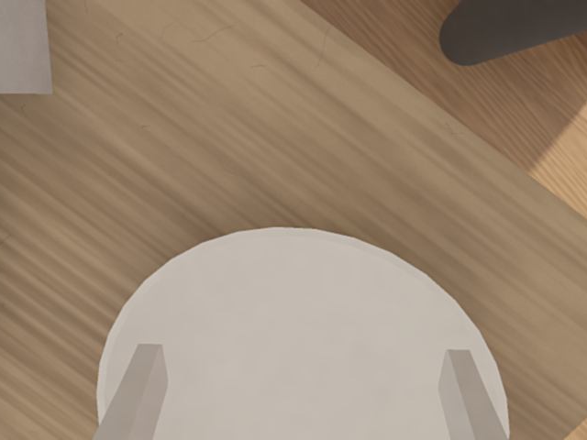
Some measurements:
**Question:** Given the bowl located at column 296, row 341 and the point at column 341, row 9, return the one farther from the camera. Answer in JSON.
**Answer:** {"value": "point at column 341, row 9"}

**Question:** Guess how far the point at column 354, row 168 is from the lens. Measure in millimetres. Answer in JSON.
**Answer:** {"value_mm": 200}

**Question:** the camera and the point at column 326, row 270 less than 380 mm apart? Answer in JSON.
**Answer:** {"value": true}

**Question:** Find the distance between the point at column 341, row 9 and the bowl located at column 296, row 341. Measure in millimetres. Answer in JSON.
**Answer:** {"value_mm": 738}

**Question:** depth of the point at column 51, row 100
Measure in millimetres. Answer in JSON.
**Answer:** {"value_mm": 213}

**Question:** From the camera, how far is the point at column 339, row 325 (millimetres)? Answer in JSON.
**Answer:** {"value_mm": 212}

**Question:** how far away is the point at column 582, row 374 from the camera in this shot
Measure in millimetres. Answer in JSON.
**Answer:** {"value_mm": 205}

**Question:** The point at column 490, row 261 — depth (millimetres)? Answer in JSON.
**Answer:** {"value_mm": 201}

